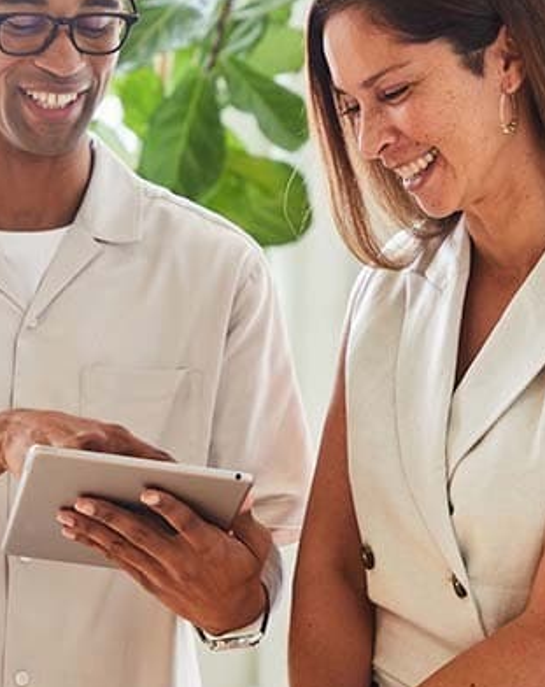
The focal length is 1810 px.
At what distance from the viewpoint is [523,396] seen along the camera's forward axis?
1.62 meters

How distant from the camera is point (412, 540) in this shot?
1.68 metres

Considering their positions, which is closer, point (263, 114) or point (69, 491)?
point (69, 491)

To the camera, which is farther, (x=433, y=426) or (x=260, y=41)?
(x=260, y=41)

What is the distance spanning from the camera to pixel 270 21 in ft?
10.6

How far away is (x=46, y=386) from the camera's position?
1947 mm

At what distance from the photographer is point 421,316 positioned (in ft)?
5.76

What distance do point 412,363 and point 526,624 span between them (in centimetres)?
30

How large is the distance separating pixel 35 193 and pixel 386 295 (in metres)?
0.45

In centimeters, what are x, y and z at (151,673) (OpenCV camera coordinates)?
(-13, 35, 194)

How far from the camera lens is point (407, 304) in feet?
5.86

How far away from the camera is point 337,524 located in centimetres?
179

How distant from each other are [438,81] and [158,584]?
56 cm

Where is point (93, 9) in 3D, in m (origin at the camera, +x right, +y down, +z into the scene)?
(-0.19, -0.36, 1.92)

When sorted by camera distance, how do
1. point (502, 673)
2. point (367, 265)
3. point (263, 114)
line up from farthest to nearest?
point (263, 114) > point (367, 265) > point (502, 673)

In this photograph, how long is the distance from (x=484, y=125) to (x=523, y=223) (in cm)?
11

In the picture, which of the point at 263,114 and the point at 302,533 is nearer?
the point at 302,533

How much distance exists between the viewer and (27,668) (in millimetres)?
1898

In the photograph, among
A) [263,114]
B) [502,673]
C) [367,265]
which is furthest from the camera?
[263,114]

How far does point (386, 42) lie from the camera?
164 centimetres

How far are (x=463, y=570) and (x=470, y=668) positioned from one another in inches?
3.7

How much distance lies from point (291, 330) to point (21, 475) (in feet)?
6.88

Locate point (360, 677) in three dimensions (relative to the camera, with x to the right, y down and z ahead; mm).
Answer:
(83, 316, 1728)
